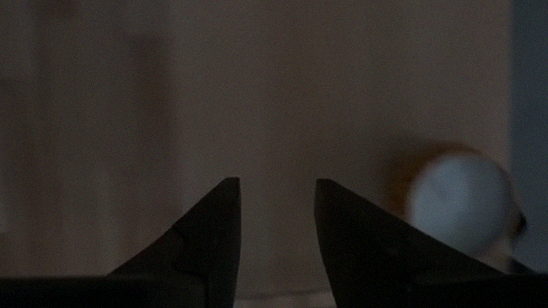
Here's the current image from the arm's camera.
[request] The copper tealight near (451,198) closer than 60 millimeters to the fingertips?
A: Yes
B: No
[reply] B: No
